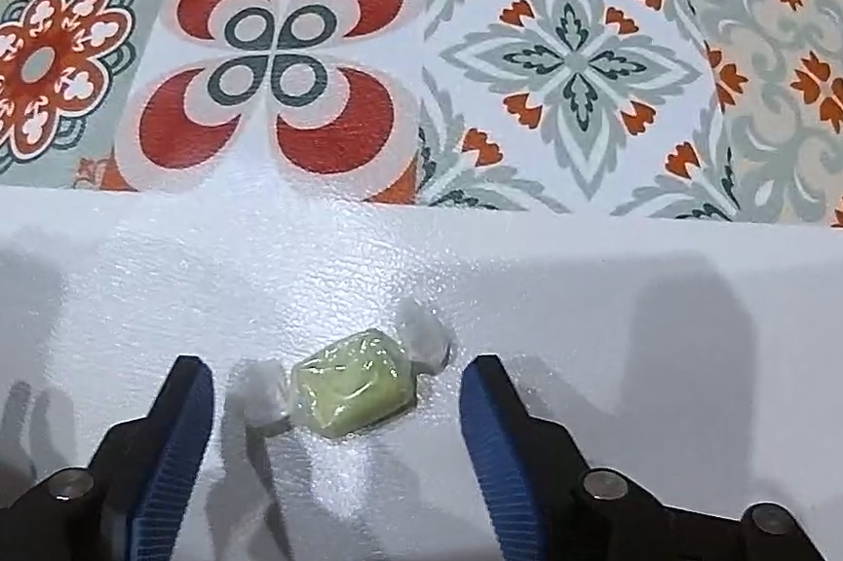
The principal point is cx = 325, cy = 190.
What is the position of the pale green snack in centimeters, measured from the camera along the axes x right, y down, z forward? -> (0.2, 4.0, 12.9)
